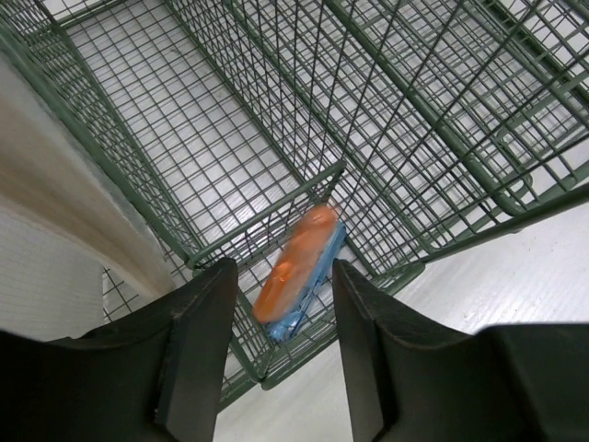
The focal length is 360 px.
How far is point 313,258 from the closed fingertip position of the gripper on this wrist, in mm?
68

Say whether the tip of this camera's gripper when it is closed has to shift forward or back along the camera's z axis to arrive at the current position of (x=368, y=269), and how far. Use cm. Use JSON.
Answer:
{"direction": "forward", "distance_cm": 8.6}

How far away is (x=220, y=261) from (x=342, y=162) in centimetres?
7.0

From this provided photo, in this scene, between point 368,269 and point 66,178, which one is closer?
point 66,178

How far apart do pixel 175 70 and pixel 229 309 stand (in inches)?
8.40

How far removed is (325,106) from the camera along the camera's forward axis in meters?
0.265

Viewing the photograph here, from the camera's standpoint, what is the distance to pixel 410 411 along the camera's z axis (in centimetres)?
5.8

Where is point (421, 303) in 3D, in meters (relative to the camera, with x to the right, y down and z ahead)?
(0.081, 0.050, 0.234)

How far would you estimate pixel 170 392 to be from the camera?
7.4 centimetres

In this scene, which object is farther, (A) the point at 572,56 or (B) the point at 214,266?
(A) the point at 572,56

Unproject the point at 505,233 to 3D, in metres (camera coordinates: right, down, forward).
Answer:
(0.058, 0.002, 0.099)

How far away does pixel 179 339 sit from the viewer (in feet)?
0.260

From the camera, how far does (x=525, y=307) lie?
0.773 ft

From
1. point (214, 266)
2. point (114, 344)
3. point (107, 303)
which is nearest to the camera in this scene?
point (114, 344)

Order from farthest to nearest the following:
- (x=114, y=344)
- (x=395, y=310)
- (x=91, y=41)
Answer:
(x=91, y=41), (x=395, y=310), (x=114, y=344)

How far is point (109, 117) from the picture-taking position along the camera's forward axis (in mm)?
257

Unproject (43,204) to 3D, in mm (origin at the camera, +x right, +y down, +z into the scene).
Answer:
(-45, -4, 63)

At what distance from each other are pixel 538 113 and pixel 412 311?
0.261 meters

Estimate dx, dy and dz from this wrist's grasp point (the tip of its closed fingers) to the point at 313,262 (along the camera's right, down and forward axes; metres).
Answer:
(0.016, 0.006, 0.066)

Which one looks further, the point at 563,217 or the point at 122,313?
the point at 563,217

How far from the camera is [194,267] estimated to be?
0.149 metres

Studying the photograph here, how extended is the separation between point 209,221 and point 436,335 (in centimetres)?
19.6

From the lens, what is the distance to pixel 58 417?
0.147 ft

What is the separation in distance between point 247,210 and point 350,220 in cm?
7.0

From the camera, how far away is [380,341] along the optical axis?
6.7 centimetres

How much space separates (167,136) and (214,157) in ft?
0.127

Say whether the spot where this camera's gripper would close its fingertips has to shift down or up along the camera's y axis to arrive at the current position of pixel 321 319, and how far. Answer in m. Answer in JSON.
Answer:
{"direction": "down", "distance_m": 0.040}
